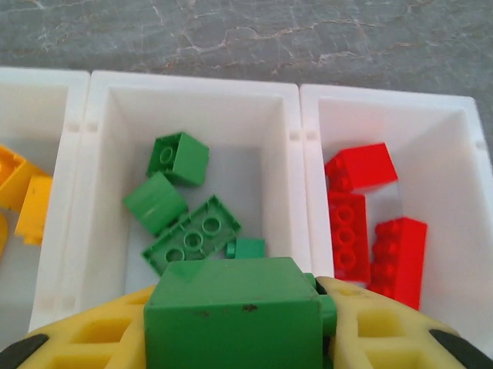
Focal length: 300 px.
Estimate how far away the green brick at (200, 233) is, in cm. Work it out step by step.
Physical size ≈ 6.2 cm
Edges: (155, 269), (229, 211)
Size in pixels = √((229 - 155)² + (269 - 211)²) = 94 px
Distance = focal length × physical size / size in pixels = 300 × 6.2 / 94 = 19.8 cm
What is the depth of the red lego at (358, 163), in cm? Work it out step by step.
Physical size ≈ 3.2 cm
Edges: (356, 147), (363, 188)
Size in pixels = √((363 - 356)² + (188 - 147)²) = 42 px
Distance = focal length × physical size / size in pixels = 300 × 3.2 / 42 = 22.9 cm
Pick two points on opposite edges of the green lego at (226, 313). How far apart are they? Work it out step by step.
Physical size ≈ 4.2 cm
Edges: (144, 313), (336, 313)
Size in pixels = 336 - 144 = 192 px
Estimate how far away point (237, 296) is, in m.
0.062
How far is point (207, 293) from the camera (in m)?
0.064
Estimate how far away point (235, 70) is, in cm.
27.5
